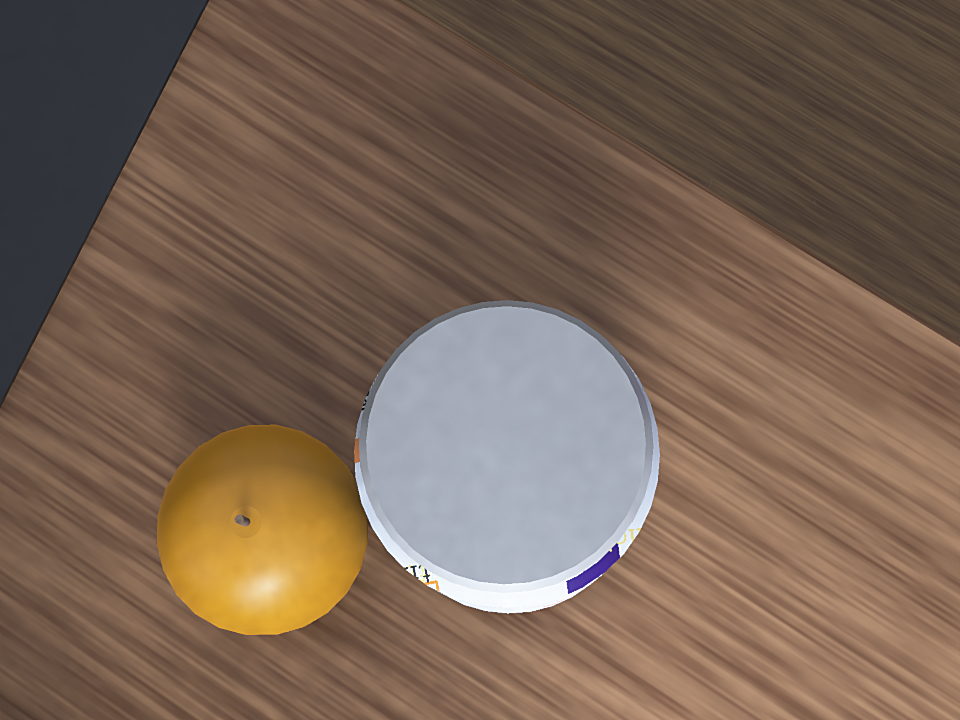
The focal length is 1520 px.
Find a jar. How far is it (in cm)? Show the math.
Location: (506, 455)
Endpoints: (398, 347), (613, 562)
Apparent size = √((613 - 398)² + (562 - 347)²) = 304 px
Actual size ≈ 7.7 cm
Distance = focal length · actual size / apparent size = 1520 · 7.7 / 304 = 38.5 cm
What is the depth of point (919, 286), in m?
1.224
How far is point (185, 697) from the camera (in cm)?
47.1
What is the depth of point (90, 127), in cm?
50.3
